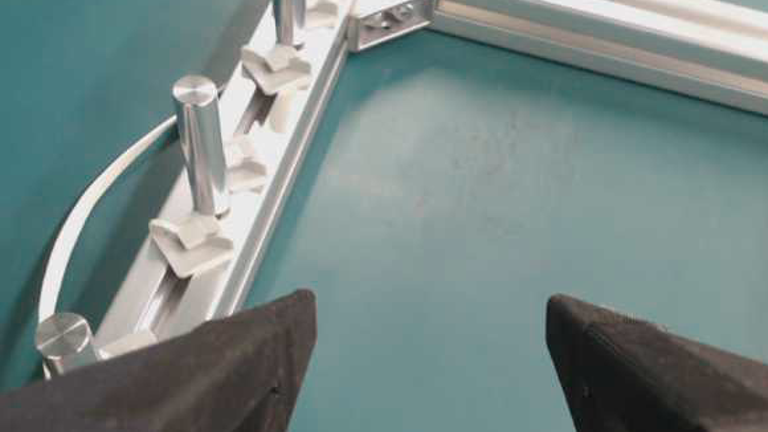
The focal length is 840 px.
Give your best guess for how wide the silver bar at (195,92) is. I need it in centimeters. The silver bar at (195,92): about 1.1 cm.
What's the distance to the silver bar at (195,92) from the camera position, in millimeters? About 232 mm.
